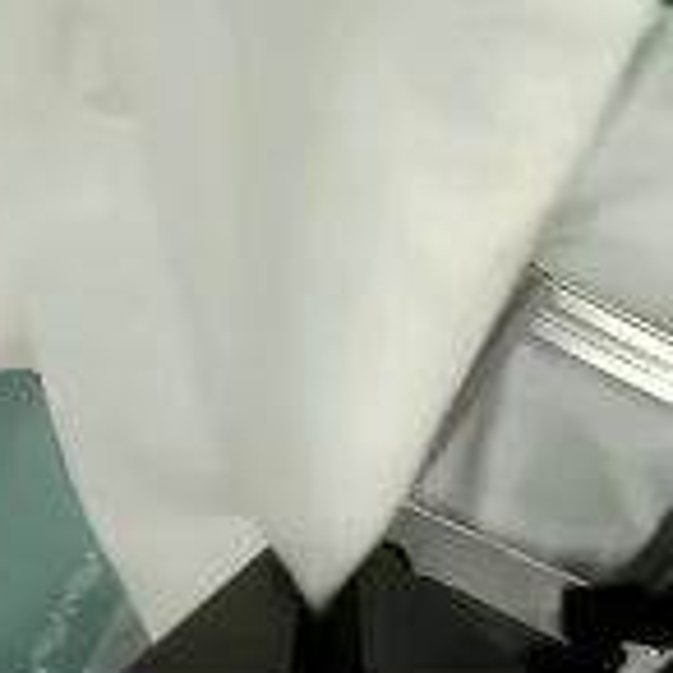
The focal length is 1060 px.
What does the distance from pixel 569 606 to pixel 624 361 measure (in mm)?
118

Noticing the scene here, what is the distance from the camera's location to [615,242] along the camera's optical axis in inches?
16.25

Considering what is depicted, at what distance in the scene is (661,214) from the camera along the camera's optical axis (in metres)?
0.410

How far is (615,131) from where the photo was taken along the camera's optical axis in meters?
0.396

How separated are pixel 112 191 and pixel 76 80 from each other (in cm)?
4.2

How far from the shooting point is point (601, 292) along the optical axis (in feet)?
1.380

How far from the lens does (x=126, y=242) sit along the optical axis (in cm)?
39.9

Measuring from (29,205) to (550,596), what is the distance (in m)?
0.280

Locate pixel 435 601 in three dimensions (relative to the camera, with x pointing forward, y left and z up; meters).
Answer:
(0.155, -0.015, -0.039)

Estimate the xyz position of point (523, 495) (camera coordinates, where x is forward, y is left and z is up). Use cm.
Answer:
(45.6, -8.0, -6.9)

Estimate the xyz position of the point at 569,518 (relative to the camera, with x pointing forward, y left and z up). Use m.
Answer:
(0.460, -0.101, -0.079)

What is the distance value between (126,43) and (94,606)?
0.808ft

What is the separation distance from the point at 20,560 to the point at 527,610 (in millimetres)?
227

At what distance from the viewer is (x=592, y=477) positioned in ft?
1.485

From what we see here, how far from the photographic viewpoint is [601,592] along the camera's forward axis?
1.538 ft

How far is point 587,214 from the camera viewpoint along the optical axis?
16.06 inches

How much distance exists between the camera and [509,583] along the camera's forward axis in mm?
470

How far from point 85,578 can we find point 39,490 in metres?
0.047
